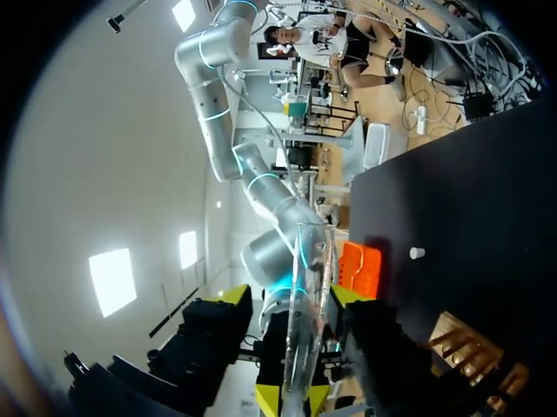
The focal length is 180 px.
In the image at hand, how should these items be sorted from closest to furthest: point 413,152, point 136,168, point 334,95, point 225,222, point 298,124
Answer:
point 413,152 → point 136,168 → point 334,95 → point 298,124 → point 225,222

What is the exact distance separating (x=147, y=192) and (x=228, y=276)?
4109mm

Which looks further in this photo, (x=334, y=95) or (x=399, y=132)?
(x=334, y=95)

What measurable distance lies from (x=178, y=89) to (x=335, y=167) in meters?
3.090

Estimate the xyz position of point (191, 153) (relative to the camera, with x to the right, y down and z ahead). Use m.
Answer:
(-1.729, -1.161, 2.877)

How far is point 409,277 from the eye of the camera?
0.315 m

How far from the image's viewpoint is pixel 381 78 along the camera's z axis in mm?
1086

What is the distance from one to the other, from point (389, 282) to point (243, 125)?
6139mm

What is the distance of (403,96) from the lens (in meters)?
1.109

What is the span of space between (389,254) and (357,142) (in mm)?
2064

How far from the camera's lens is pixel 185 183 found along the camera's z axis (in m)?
2.804

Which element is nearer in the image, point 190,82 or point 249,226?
point 190,82

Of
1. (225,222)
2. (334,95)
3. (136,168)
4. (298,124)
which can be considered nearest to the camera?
(136,168)

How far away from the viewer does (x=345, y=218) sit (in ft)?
7.453

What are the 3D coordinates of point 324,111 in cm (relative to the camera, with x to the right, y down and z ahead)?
(73.3, -213.7, 323.9)

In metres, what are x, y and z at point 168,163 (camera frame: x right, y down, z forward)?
(-1.718, -0.776, 2.182)

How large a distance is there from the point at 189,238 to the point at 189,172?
1.170 meters

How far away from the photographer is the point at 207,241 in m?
3.645

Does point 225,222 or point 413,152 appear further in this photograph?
point 225,222

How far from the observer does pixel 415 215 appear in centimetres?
31.5

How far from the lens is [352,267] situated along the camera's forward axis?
1.838 feet

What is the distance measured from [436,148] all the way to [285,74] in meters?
5.167

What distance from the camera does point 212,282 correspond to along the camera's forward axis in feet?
12.776
